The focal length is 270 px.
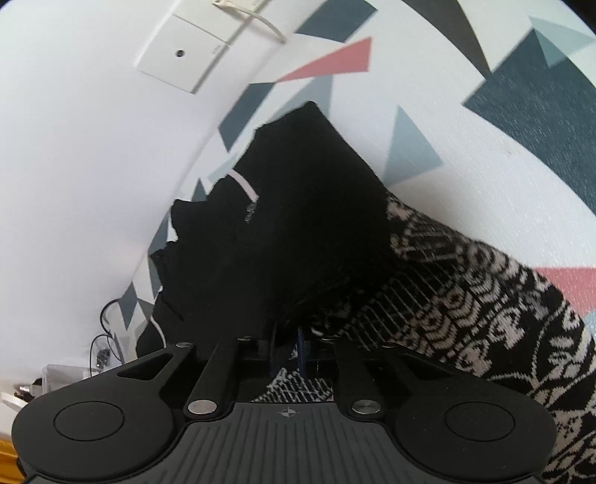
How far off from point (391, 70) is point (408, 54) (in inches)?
0.91

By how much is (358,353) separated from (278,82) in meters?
0.32

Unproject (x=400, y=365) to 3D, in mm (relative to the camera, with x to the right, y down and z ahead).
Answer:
(34, 33, 73)

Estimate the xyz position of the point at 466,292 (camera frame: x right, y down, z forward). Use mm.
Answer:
(94, 19, 122)

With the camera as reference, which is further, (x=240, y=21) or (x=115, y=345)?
(x=115, y=345)

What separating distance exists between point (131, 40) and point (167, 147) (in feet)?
0.58

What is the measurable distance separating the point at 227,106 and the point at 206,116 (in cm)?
3.5

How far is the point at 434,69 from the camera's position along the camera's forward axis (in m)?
0.15

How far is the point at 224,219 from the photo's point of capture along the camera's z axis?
0.909ft

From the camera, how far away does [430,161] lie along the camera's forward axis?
0.15 m

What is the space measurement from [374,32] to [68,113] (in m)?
0.39

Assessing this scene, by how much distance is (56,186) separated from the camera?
12.31 inches

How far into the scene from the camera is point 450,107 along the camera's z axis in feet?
0.48

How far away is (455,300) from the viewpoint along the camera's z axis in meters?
0.13

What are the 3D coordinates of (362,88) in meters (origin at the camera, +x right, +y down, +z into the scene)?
(0.066, -0.143, 0.201)

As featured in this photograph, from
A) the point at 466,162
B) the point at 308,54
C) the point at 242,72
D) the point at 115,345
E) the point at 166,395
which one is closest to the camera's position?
the point at 166,395

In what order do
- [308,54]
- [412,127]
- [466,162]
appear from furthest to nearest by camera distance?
1. [308,54]
2. [412,127]
3. [466,162]

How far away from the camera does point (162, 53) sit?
0.26m

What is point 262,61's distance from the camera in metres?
0.32

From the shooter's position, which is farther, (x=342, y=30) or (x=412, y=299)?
(x=342, y=30)

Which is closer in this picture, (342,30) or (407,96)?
(407,96)

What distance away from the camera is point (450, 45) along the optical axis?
0.14 m

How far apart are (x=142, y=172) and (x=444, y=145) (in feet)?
1.32
